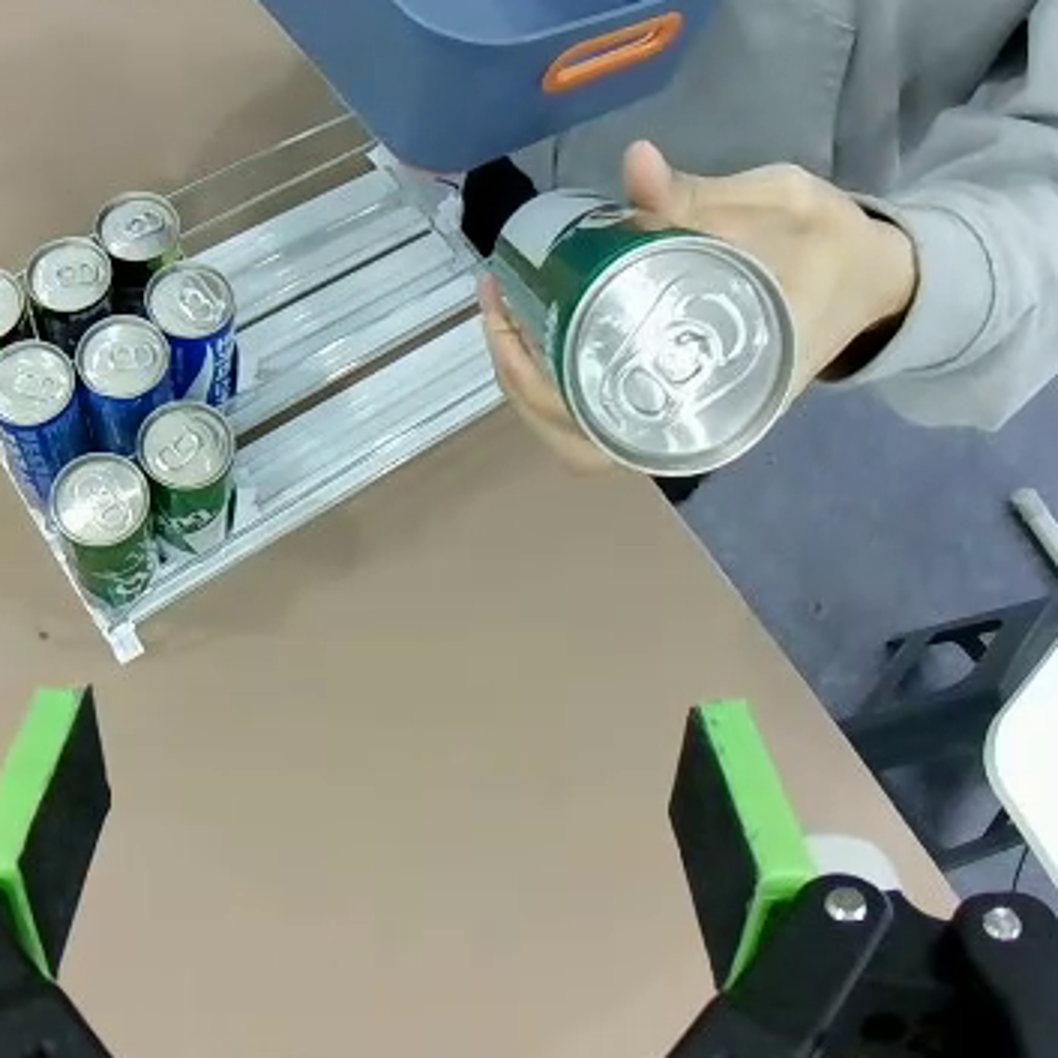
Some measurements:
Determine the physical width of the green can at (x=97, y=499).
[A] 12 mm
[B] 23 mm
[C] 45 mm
C
